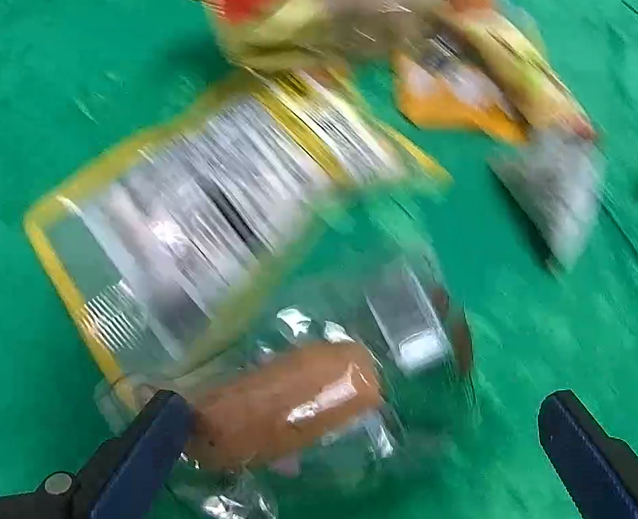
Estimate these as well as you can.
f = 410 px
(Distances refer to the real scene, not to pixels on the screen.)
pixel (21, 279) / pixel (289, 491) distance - 6.1 inches
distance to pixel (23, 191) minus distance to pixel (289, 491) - 1.7 inches
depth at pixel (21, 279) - 6.4 inches
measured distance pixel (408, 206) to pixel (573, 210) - 3.0 inches
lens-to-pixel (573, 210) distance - 6.4 inches
